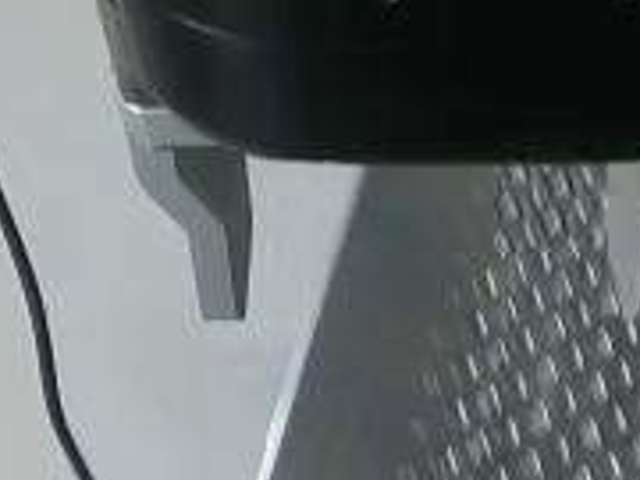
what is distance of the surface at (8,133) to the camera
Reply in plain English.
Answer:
It's roughly 45.1 cm from the lens.
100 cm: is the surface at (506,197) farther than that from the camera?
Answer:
No
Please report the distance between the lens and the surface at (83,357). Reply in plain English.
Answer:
About 40.2 cm.
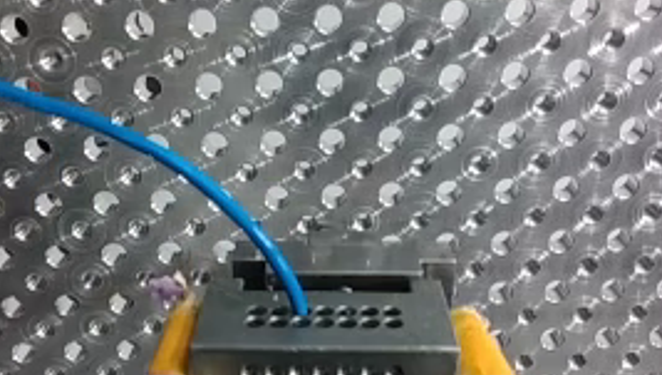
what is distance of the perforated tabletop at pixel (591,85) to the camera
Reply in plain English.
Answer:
It's roughly 24.7 cm from the lens.
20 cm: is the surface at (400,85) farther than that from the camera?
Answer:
Yes
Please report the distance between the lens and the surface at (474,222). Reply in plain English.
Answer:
About 26.4 cm.
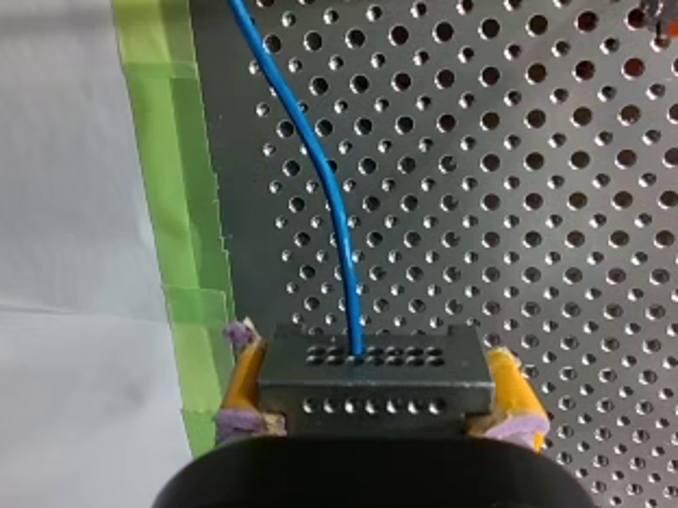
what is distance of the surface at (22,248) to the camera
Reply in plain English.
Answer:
It's roughly 41.0 cm from the lens.
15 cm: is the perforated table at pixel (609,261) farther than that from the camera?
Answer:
Yes
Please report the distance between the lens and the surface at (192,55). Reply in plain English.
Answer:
About 32.2 cm.
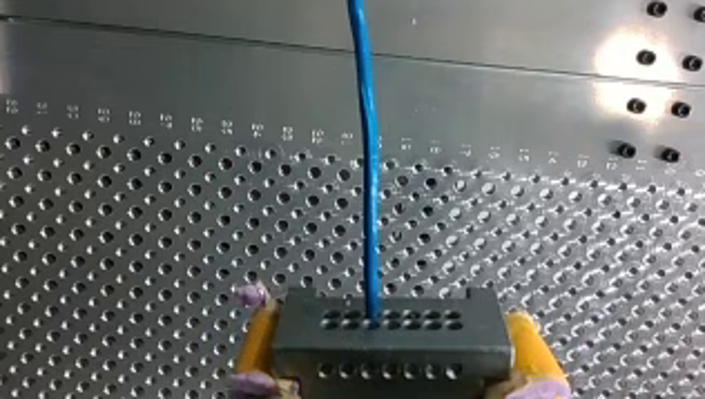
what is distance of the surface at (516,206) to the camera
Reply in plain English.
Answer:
It's roughly 45.8 cm from the lens.
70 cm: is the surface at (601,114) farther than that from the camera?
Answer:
No
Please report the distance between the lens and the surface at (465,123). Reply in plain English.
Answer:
About 44.4 cm.
